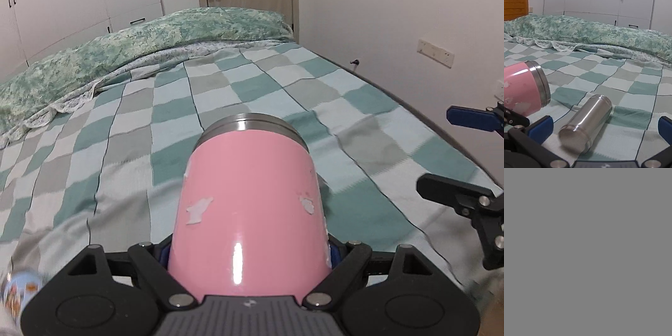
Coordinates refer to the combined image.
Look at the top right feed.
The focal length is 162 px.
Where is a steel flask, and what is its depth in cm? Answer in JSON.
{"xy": [588, 125], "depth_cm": 28.6}
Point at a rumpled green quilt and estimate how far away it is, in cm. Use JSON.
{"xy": [606, 33], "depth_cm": 99.1}
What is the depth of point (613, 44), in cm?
93.9
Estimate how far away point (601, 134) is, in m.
0.338
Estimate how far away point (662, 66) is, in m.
0.828
